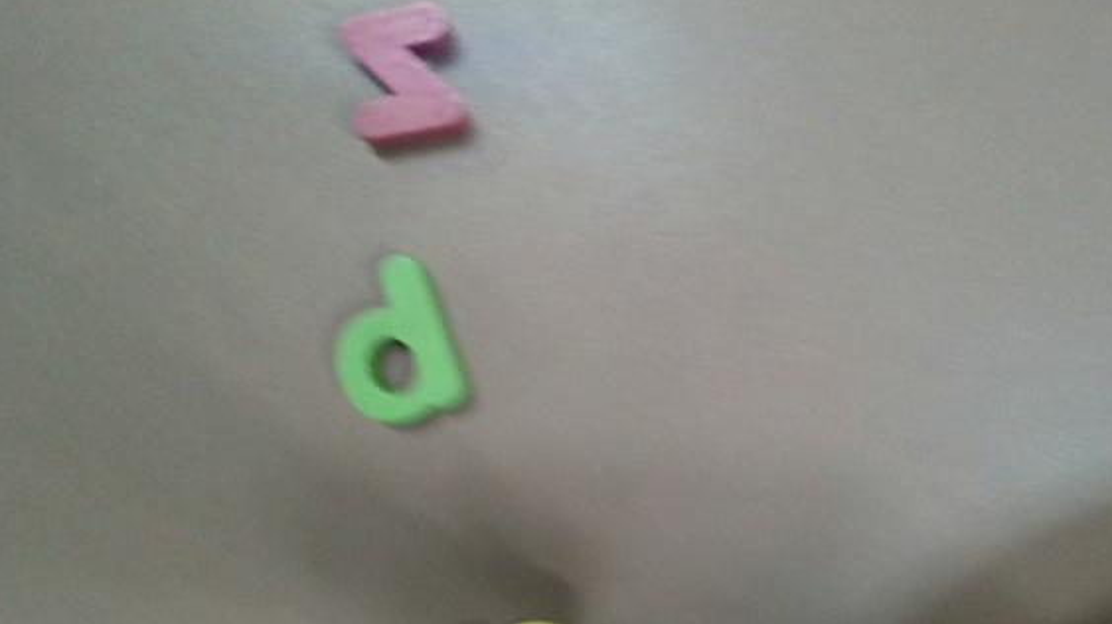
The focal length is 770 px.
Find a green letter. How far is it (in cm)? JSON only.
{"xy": [411, 322], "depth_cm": 15.8}
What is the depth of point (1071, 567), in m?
0.164
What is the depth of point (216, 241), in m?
0.165
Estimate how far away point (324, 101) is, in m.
0.160
